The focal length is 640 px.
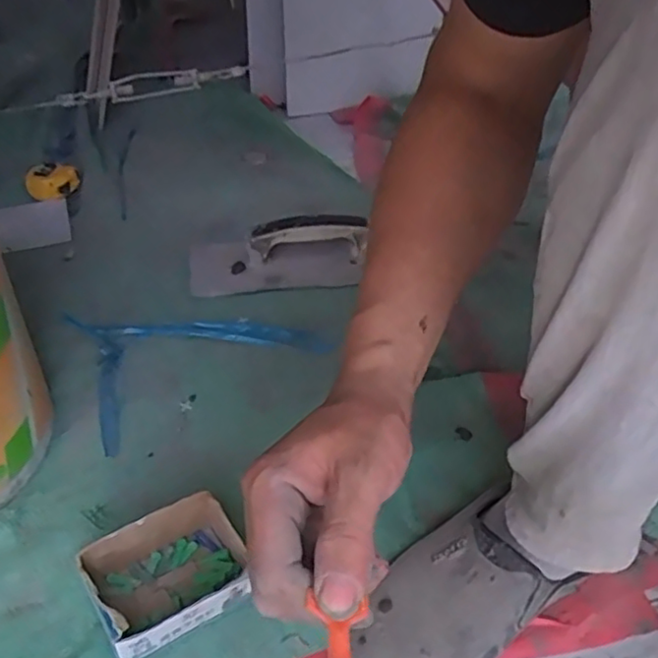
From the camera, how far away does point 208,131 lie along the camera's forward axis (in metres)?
1.25

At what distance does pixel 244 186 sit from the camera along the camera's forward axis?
3.487ft

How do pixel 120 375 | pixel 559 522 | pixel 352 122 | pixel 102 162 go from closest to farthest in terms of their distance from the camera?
pixel 559 522
pixel 120 375
pixel 102 162
pixel 352 122

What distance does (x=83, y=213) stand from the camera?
964mm

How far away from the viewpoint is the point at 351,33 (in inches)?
52.31

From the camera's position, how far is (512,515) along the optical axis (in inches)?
18.70

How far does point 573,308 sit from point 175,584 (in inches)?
15.36

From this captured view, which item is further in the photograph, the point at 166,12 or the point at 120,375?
the point at 166,12

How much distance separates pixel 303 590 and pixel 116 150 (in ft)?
3.32

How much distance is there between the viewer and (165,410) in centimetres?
66.7

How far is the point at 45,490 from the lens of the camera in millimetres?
584

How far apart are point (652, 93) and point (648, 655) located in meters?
0.47

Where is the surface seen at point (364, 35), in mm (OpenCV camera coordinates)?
(68, -588, 1352)

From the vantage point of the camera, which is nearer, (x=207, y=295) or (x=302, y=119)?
(x=207, y=295)

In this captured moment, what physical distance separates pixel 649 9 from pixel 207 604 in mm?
449

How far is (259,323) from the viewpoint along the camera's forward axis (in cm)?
77.9

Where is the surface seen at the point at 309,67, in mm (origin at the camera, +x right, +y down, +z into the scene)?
(-40, -502, 1281)

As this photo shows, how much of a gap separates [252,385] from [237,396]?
0.02 meters

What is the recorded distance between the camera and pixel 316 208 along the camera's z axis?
1.05m

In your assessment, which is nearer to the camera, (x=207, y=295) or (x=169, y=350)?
(x=169, y=350)

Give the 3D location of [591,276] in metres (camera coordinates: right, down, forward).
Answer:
(0.111, -0.022, 0.284)

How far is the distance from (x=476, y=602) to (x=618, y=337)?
0.855 feet

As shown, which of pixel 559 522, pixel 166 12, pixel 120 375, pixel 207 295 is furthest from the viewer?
pixel 166 12
